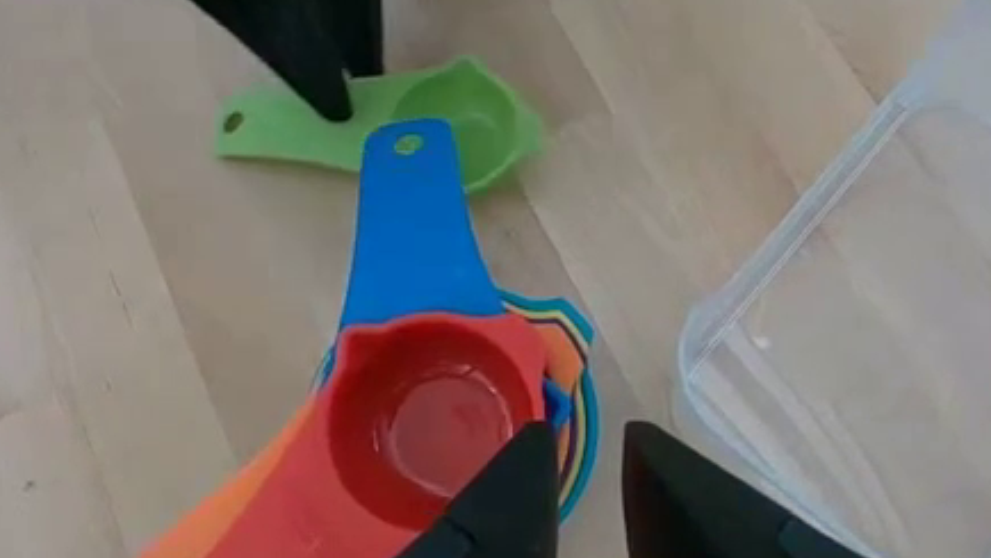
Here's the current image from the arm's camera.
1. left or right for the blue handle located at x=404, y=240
Left.
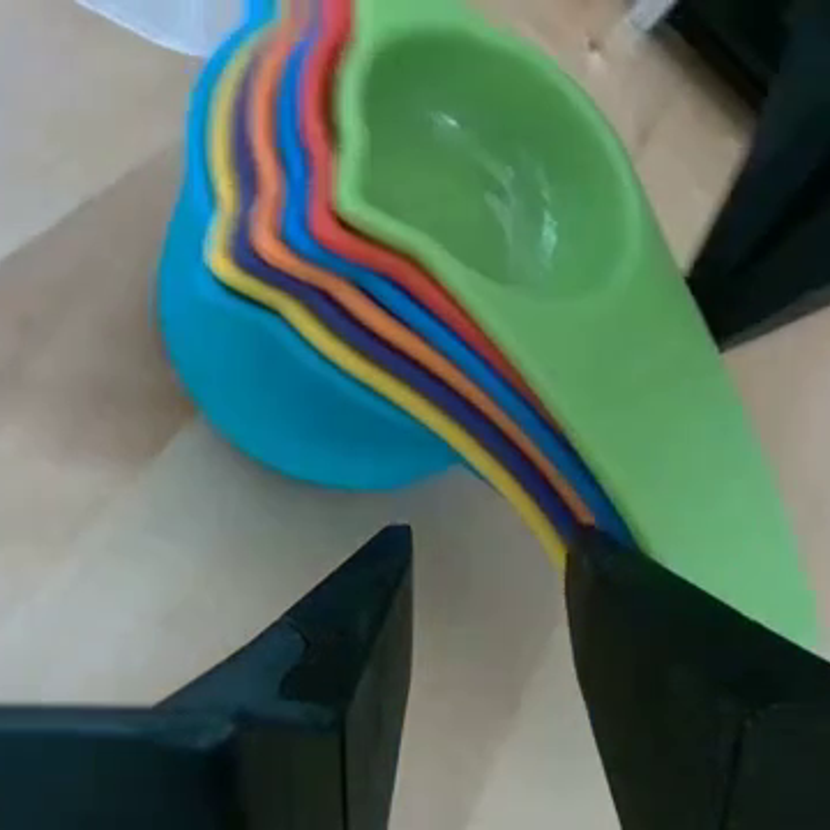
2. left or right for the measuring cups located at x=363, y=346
Left.
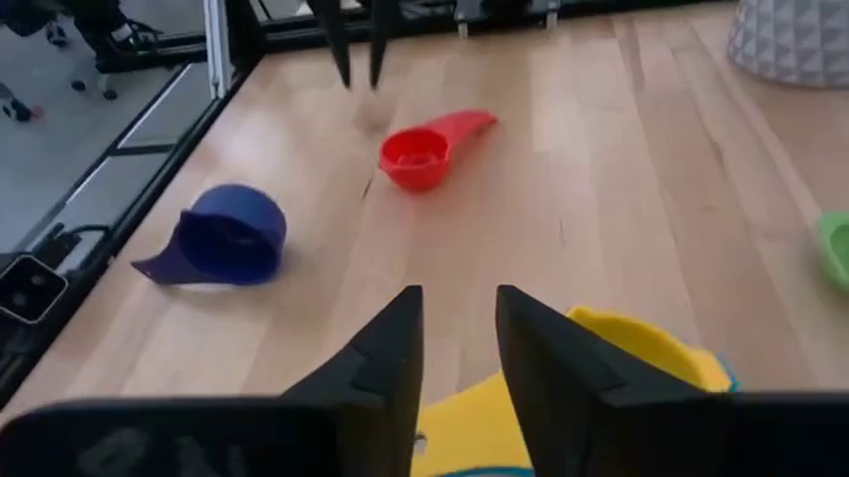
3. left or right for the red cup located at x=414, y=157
Left.
